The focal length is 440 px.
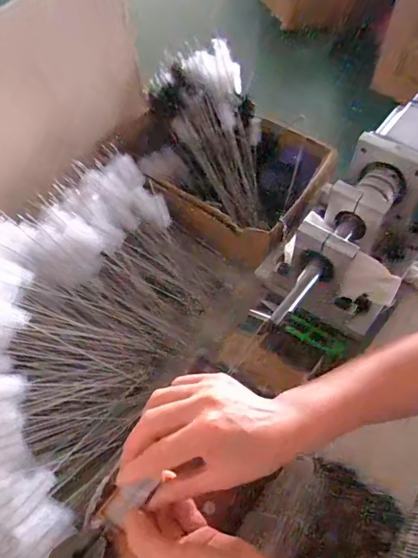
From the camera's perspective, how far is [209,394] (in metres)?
0.307

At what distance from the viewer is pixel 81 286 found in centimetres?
49.2

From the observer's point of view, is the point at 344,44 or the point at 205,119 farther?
the point at 344,44

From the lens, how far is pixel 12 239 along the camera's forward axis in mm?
458

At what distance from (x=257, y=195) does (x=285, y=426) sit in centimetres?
42.0

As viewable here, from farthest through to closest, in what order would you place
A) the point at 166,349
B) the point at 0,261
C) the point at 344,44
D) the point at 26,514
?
the point at 344,44
the point at 166,349
the point at 0,261
the point at 26,514

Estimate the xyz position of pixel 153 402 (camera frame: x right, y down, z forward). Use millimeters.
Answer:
(-42, 93, 320)

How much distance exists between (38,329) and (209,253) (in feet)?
0.767

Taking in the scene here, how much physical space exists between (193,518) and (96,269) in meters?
0.292

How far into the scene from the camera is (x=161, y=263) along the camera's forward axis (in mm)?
563

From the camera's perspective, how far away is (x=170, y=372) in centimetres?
52.5

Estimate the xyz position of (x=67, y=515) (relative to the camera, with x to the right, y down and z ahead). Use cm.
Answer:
(-13.3, 22.2, 38.8)

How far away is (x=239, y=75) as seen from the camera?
0.673 m

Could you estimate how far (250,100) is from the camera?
669mm

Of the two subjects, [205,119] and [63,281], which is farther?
[205,119]

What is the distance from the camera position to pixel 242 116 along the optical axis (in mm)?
670

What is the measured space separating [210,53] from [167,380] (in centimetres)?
45.6

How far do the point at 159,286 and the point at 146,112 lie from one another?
0.280 metres

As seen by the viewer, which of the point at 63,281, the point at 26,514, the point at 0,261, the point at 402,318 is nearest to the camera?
the point at 26,514

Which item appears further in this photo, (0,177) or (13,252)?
(0,177)

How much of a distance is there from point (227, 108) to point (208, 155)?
0.224ft

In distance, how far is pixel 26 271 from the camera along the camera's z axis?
44.8 cm

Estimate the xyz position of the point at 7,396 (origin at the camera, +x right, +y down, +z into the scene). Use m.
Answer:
(-0.182, 0.107, 0.389)
